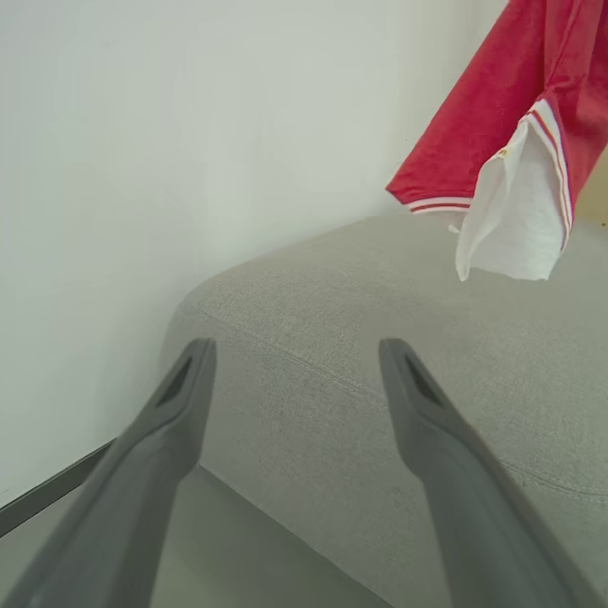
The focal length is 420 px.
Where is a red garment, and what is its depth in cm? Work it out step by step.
Pixel: (545, 74)
Edges: (460, 78), (607, 140)
Span in the image = √((607 - 460)² + (140 - 78)²) = 160 px
Real span ≈ 12.4 cm
Depth = focal length × real span / span in the image = 420 × 12.4 / 160 = 32.5 cm
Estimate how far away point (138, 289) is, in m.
0.588
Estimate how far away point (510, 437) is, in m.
0.339
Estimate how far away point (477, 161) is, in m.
0.360
